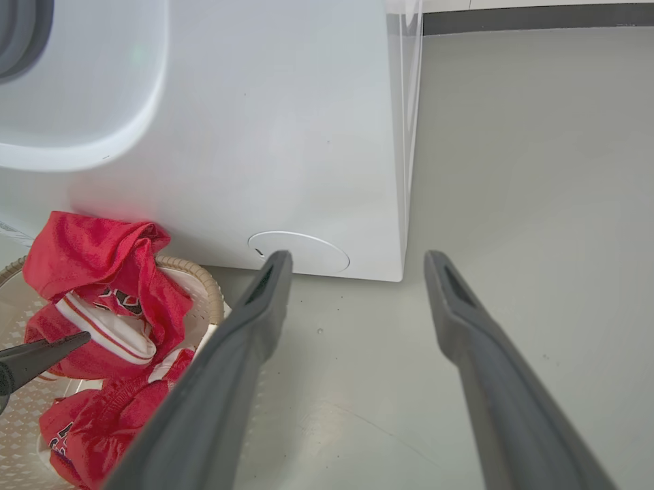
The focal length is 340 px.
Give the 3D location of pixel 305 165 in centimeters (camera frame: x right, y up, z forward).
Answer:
(-1.5, 5.8, 24.0)

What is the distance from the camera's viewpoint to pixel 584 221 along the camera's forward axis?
1.371ft

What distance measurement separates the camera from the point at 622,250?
15.27 inches

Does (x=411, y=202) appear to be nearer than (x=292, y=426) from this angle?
No

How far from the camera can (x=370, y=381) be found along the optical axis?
38.2 centimetres

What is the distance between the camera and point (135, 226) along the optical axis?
1.161 feet

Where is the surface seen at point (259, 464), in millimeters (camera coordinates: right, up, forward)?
(-73, -239, 366)

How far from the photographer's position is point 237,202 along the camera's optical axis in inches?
11.98

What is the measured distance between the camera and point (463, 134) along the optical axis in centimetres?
54.0

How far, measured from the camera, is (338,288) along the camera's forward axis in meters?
0.449

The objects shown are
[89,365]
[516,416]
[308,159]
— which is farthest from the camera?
[89,365]

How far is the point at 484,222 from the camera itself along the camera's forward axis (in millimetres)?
451

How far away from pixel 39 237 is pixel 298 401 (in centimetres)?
31.6

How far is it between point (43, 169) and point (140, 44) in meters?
0.195

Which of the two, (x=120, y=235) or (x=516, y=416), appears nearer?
(x=516, y=416)

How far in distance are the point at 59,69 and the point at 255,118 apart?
0.148 metres

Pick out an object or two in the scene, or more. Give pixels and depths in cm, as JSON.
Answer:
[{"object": "basket", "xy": [197, 275], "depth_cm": 31.9}, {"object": "washing machine", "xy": [258, 137], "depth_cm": 22.4}, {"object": "clothes", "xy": [95, 258], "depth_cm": 33.0}]

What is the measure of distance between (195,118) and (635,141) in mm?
609
